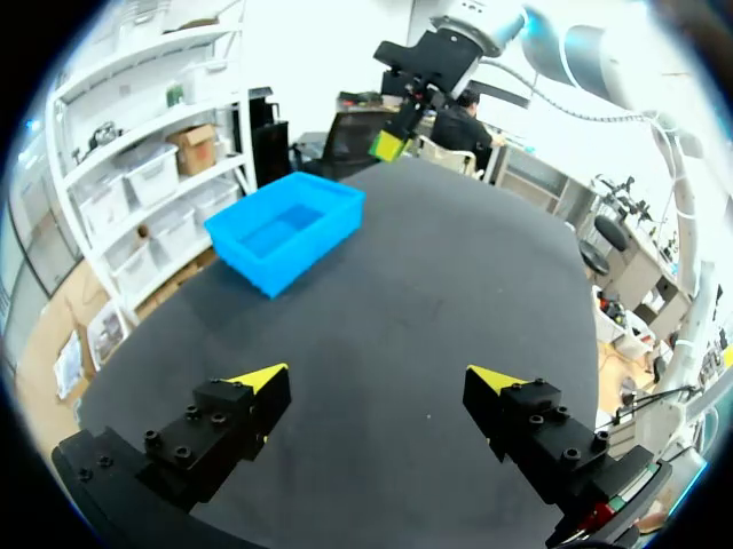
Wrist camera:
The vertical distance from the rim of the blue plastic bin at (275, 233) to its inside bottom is 6.8cm.
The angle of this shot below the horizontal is 45 deg.
